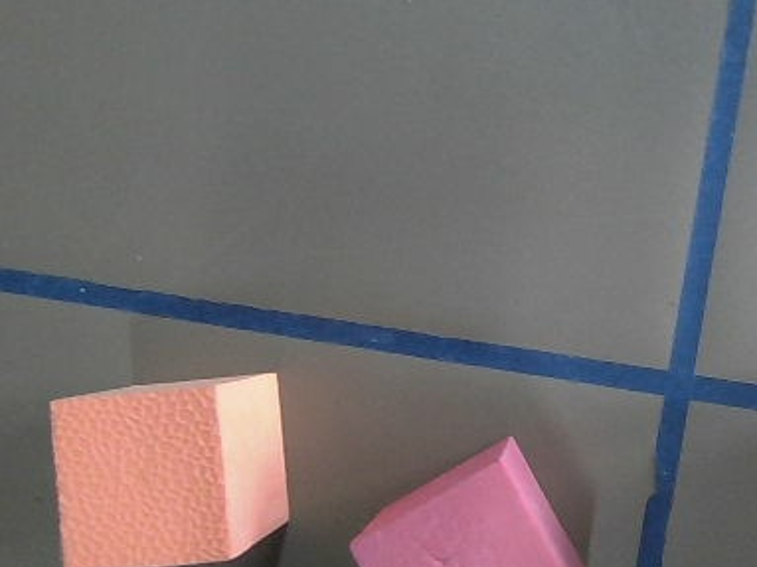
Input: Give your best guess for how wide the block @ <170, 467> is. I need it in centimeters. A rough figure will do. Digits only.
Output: 8
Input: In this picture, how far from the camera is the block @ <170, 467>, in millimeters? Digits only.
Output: 313
